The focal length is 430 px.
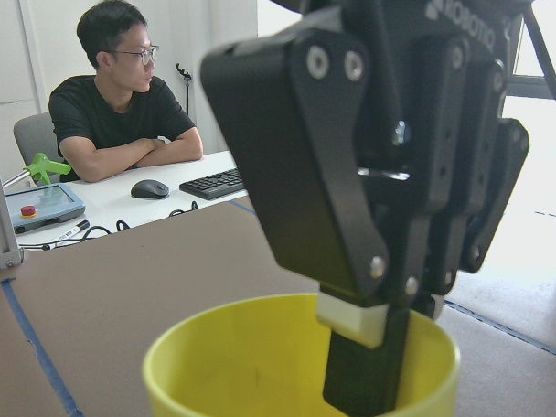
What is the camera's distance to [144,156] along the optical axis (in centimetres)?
142.1

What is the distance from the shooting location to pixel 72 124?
4.254ft

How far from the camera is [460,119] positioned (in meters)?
0.129

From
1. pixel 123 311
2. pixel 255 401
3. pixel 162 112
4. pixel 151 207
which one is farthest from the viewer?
pixel 162 112

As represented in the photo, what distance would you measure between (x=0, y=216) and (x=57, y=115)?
856 mm

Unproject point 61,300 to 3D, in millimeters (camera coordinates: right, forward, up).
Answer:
(-267, 523, -113)

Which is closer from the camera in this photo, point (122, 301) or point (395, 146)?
point (395, 146)

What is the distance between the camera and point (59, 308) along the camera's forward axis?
50.7cm

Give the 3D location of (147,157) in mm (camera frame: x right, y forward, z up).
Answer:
(-435, 1422, 170)

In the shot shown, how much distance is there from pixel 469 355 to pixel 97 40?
4.050ft

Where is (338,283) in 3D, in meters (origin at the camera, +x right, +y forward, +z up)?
(0.016, 0.114, -0.020)

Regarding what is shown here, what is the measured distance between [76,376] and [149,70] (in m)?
1.117

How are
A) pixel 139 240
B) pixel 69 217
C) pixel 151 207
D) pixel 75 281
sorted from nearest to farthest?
pixel 75 281 → pixel 139 240 → pixel 69 217 → pixel 151 207

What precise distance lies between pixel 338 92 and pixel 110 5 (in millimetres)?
1331

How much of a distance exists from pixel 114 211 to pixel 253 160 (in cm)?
104.0

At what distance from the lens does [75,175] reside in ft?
4.289

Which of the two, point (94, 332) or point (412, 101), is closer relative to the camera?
point (412, 101)

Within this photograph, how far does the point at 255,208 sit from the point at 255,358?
2.90 inches

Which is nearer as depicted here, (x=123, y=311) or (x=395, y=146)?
(x=395, y=146)

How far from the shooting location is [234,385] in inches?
6.09

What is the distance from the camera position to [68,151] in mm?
1273

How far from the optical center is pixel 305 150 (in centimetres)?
9.2

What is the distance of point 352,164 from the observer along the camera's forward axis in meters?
0.100
